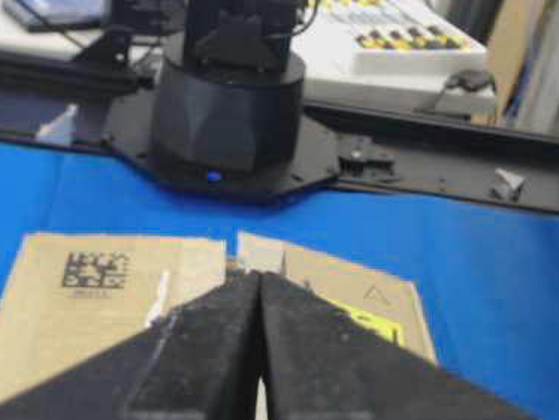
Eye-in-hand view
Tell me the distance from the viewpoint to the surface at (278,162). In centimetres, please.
81.6 cm
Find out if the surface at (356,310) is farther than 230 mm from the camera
yes
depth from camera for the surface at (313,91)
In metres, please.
1.170 m
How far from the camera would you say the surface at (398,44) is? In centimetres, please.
125.2 cm
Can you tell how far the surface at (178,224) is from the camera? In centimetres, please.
73.8 cm
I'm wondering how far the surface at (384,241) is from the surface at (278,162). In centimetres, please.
11.8 cm
